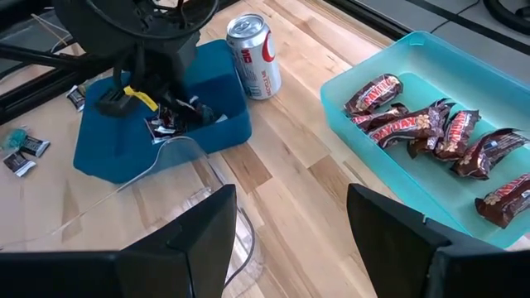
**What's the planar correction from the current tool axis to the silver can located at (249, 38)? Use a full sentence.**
To center the silver can located at (249, 38) on the tool axis, the gripper moves 4.0 centimeters to the left and 6.8 centimeters up.

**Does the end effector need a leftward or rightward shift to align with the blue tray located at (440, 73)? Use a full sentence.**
The blue tray located at (440, 73) is positioned to the gripper's right.

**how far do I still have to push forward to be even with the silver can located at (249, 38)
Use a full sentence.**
The fingertips would come level with the silver can located at (249, 38) after a forward move of 29.1 centimeters.

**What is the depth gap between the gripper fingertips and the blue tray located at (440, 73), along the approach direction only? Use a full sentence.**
Ignoring sideways offset, the blue tray located at (440, 73) is ahead of the fingertips along the approach axis by 30.7 centimeters.

